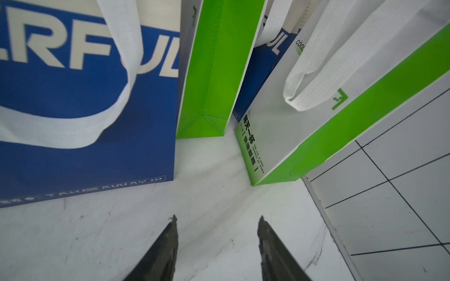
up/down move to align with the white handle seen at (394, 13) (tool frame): Up: 11 cm
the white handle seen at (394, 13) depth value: 11 cm
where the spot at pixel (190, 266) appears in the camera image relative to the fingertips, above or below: Below
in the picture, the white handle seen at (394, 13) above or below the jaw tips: Above
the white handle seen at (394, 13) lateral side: Right
